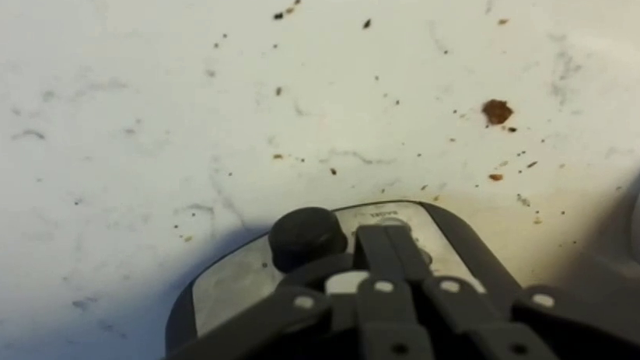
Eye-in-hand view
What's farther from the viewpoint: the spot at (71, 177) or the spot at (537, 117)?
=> spot at (537, 117)
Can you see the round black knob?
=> yep
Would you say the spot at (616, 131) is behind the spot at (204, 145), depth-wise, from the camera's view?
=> yep
